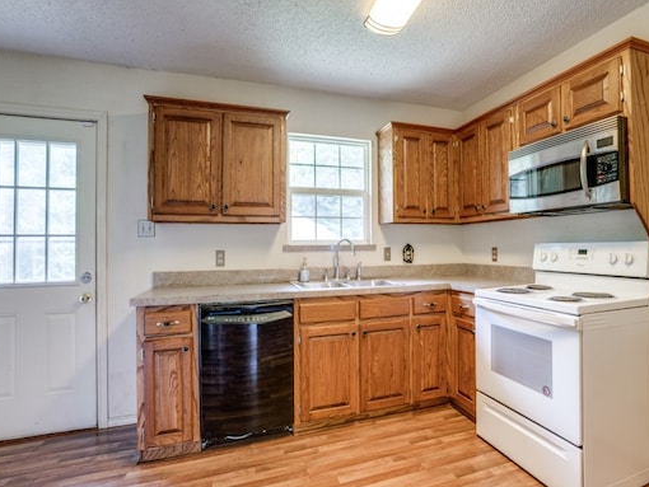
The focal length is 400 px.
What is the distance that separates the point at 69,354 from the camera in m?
2.72

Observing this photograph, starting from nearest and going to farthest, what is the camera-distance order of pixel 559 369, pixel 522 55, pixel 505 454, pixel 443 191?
pixel 559 369
pixel 505 454
pixel 522 55
pixel 443 191

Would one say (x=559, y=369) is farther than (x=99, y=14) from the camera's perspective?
No

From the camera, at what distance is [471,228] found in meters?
3.49

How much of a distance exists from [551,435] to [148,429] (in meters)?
2.13

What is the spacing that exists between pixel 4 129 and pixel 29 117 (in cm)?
16

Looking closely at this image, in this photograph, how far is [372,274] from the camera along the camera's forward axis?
3.30 metres

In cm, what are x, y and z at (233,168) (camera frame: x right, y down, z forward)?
(-61, -51, 277)

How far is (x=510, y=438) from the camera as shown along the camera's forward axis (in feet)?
6.93

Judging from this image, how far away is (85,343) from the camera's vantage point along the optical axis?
9.00 ft

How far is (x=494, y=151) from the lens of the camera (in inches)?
112

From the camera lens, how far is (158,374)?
7.50 ft

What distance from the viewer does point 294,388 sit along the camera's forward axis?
2.50m

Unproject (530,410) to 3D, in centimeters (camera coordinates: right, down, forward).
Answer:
(107, 87, 199)

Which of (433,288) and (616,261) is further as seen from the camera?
(433,288)

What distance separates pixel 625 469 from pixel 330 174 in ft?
8.73

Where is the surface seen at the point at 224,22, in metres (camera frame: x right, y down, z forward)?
(-0.56, -1.26, 2.35)

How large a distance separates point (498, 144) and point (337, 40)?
4.31 ft

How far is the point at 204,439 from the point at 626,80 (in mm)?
2950

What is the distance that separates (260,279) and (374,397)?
1.20 m

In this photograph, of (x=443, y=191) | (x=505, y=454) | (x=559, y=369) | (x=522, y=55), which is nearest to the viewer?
(x=559, y=369)

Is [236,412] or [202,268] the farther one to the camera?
[202,268]

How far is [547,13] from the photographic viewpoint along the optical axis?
220cm
